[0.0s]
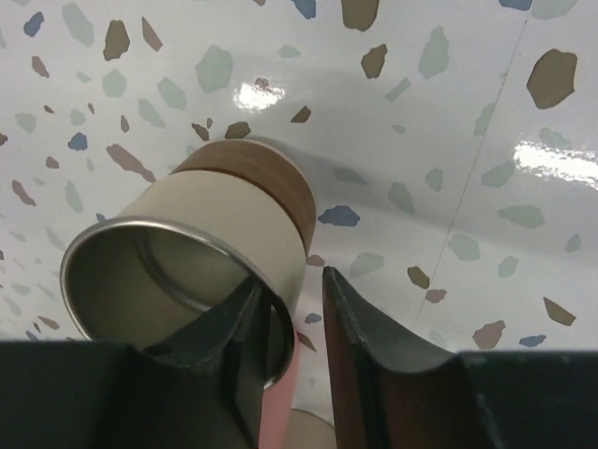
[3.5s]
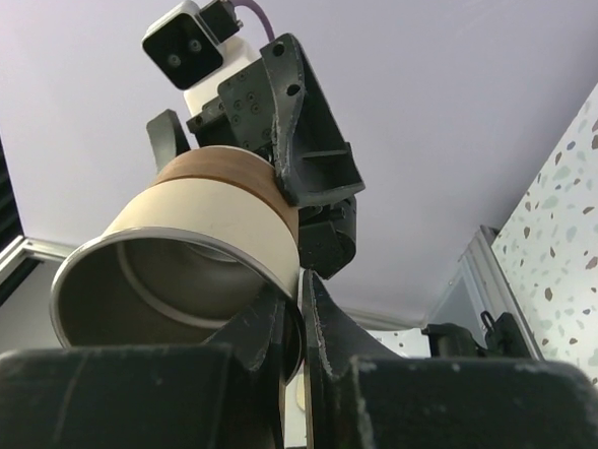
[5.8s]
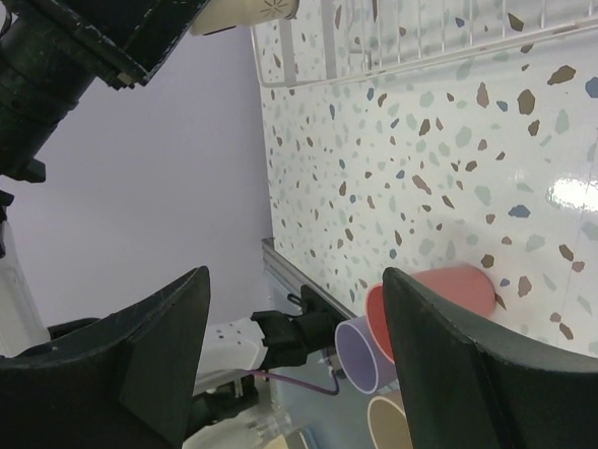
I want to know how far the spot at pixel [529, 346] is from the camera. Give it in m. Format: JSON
{"value_m": 0.076}
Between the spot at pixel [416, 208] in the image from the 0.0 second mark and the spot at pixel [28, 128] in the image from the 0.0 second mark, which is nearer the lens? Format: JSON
{"value": "spot at pixel [416, 208] in the image from the 0.0 second mark"}
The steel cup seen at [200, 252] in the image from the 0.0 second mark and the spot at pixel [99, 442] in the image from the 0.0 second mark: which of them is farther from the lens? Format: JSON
{"value": "steel cup seen at [200, 252] in the image from the 0.0 second mark"}
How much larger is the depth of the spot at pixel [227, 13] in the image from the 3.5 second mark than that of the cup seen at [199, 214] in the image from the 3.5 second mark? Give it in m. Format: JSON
{"value_m": 0.140}
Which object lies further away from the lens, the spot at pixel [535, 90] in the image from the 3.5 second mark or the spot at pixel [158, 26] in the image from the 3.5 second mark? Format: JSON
{"value": "spot at pixel [535, 90] in the image from the 3.5 second mark"}
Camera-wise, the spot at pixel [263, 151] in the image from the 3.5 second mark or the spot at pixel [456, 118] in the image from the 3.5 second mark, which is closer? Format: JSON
{"value": "spot at pixel [263, 151] in the image from the 3.5 second mark"}
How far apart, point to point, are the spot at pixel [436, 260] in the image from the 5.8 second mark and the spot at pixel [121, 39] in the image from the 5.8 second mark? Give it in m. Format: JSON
{"value_m": 0.357}
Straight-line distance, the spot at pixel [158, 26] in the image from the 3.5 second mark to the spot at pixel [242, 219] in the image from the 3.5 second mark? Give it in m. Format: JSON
{"value_m": 0.198}
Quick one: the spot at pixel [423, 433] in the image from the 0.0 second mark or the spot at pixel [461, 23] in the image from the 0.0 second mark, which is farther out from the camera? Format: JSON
{"value": "spot at pixel [461, 23] in the image from the 0.0 second mark"}
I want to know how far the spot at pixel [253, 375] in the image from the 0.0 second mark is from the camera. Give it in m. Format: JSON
{"value_m": 0.100}
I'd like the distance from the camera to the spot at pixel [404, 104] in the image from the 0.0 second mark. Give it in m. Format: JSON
{"value_m": 0.154}
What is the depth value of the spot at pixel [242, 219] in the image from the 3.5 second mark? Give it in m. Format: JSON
{"value_m": 0.123}
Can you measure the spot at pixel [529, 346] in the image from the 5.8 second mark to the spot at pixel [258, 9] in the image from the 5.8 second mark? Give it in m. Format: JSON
{"value_m": 0.296}
